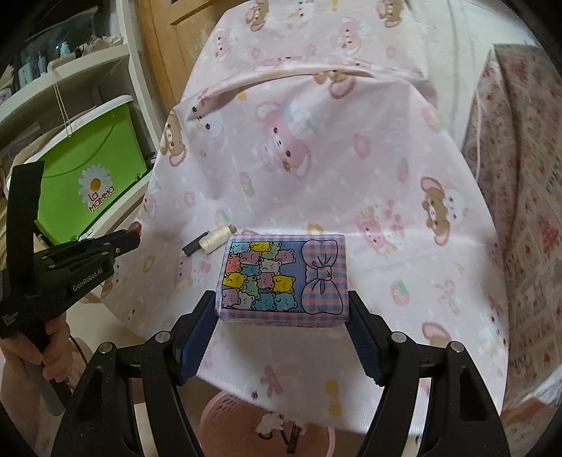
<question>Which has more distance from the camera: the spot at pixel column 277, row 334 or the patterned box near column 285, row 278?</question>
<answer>spot at pixel column 277, row 334</answer>
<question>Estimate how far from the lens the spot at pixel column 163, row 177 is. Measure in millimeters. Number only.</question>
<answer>281</answer>
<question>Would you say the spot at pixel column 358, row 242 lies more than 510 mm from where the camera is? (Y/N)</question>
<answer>N</answer>
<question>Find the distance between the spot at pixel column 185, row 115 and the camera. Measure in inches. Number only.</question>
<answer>8.8</answer>
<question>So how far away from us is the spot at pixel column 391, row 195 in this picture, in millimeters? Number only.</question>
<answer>230</answer>
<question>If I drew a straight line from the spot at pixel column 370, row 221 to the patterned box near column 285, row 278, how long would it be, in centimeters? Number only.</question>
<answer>18.9</answer>
